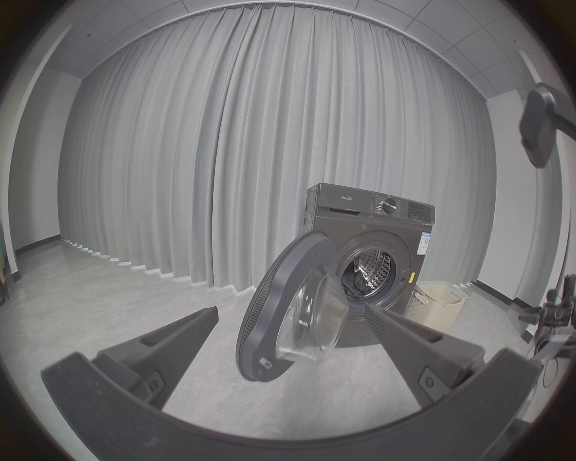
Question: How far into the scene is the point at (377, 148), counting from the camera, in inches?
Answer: 38.9 in

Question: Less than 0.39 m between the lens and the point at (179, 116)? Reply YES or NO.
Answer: NO

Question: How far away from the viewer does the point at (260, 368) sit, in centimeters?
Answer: 25.6 cm

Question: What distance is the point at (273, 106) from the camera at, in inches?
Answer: 36.3 in

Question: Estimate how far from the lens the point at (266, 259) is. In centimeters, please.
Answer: 116.7 cm

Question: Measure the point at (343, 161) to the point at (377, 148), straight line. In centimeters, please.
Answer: 30.1 cm

